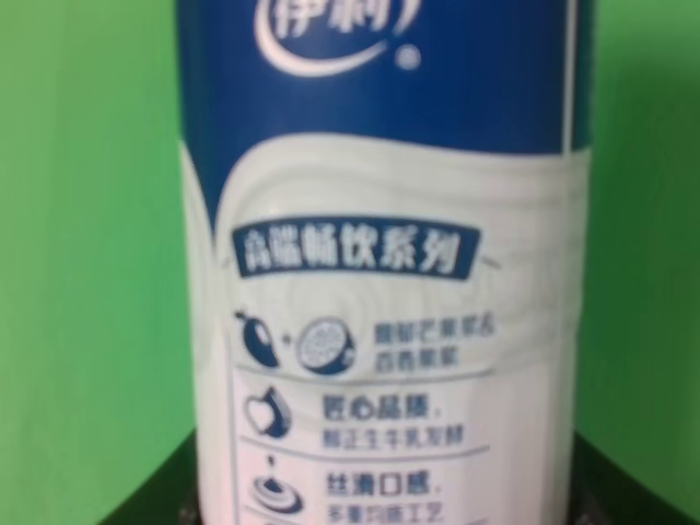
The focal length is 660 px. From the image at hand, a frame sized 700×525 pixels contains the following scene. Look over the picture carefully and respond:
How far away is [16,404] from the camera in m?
0.197

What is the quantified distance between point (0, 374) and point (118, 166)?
0.232 feet

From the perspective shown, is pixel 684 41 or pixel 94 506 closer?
pixel 684 41

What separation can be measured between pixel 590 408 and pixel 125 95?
0.501 ft

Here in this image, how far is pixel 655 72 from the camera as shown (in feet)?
0.559

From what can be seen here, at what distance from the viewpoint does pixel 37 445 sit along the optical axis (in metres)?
0.198

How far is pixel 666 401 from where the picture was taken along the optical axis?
17.8 centimetres

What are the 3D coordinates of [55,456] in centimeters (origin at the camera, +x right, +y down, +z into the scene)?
(-8.7, 5.7, 19.8)

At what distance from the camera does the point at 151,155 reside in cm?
18.6

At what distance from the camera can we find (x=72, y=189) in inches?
7.45

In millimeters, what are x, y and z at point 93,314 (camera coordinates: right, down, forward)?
(-74, 15, 192)

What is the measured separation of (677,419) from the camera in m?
0.178

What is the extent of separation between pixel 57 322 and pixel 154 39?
3.32 inches

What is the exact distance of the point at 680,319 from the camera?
0.576 ft

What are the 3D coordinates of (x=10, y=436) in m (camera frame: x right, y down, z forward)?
(-0.101, 0.051, 0.198)

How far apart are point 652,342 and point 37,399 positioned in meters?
0.173

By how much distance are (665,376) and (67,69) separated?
0.182m

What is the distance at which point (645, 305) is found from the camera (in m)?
0.176
